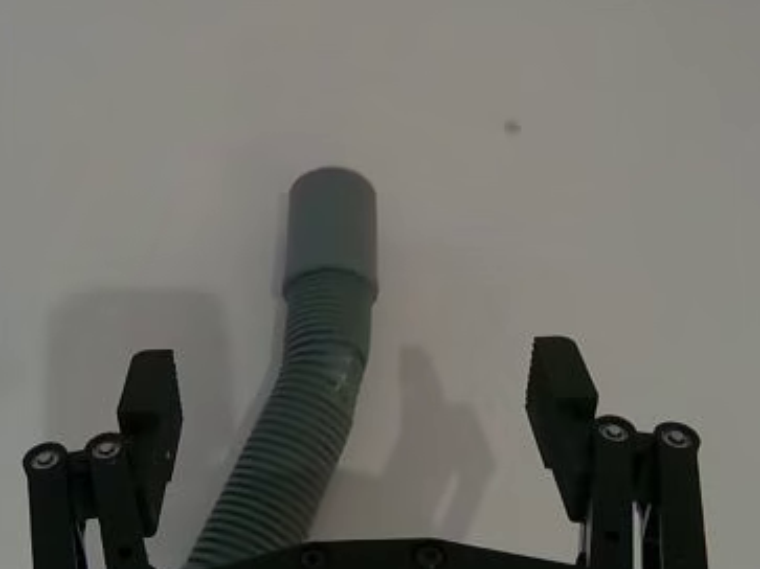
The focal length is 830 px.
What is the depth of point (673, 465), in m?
0.144
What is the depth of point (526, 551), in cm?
19.8
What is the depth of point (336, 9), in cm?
35.3
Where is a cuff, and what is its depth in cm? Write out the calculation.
Pixel: (336, 216)
Endpoints: (287, 232), (375, 232)
Size in pixels = 375 - 287 = 88 px
True size ≈ 2.6 cm
Distance from the camera = focal length × true size / size in pixels = 830 × 2.6 / 88 = 24.5 cm
